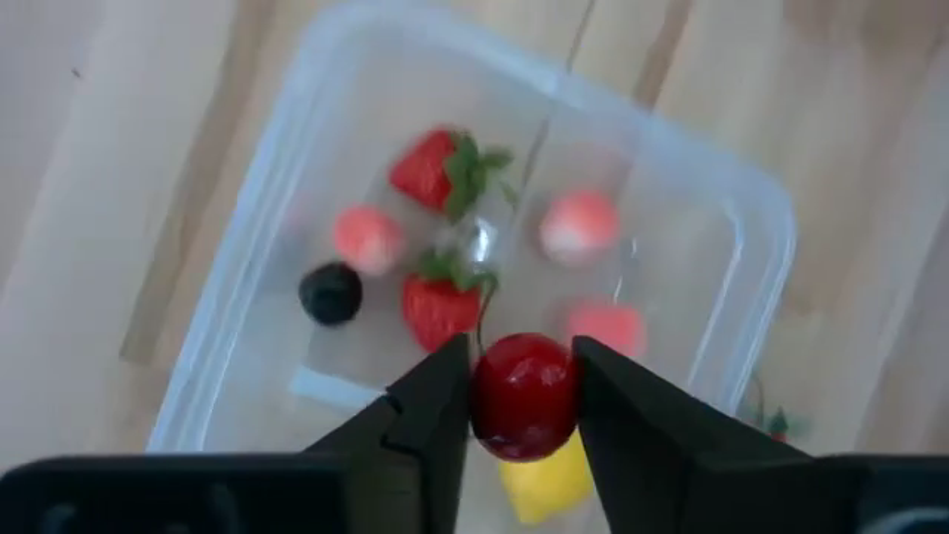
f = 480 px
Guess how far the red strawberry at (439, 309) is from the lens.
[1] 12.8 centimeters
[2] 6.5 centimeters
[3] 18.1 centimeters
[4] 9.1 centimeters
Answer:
3
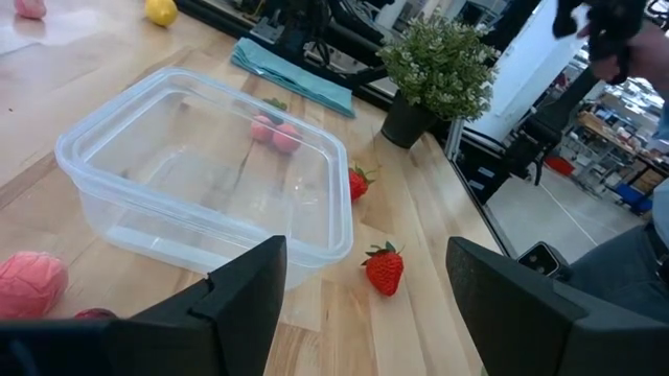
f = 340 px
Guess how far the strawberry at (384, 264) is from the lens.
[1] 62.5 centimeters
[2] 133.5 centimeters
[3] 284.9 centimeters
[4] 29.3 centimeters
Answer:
4
